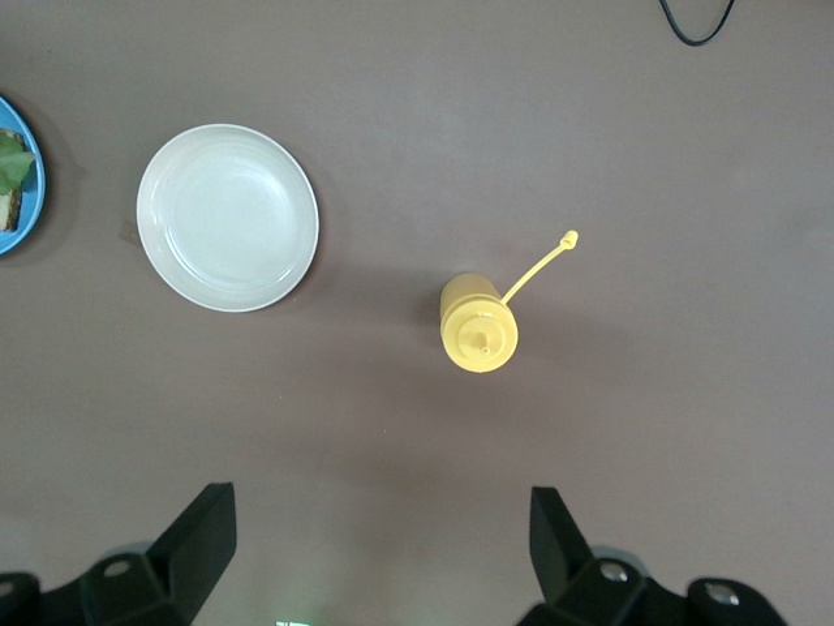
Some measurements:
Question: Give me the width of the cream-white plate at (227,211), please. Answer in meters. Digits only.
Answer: 0.20

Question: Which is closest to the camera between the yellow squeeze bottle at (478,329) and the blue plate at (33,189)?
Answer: yellow squeeze bottle

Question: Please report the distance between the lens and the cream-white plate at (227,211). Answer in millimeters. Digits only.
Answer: 557

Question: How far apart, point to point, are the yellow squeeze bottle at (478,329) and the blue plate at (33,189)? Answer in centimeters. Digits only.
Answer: 52

